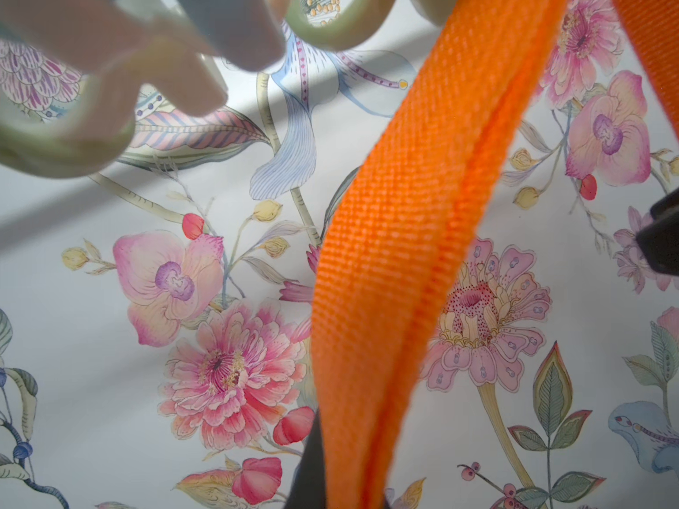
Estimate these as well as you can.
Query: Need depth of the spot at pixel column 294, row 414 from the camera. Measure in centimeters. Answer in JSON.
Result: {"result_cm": 25.2}
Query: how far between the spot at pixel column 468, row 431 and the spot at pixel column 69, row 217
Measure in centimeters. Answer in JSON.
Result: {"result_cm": 37.3}
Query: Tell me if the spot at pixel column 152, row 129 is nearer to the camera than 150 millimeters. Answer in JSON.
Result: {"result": false}
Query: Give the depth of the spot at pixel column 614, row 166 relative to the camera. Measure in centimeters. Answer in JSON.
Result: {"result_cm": 27.4}
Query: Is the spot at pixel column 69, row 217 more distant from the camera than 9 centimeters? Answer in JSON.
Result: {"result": true}
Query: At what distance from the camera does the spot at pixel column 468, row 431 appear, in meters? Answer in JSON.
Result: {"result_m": 0.274}
